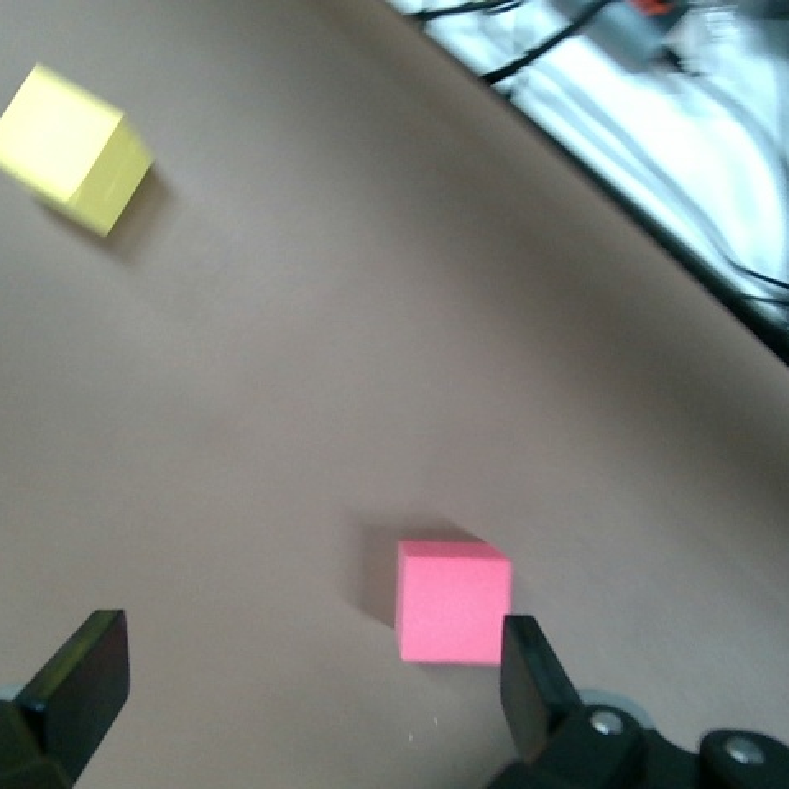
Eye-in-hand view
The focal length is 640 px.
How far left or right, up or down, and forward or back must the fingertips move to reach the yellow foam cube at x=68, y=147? Go 16 cm left, 18 cm up and 23 cm forward.
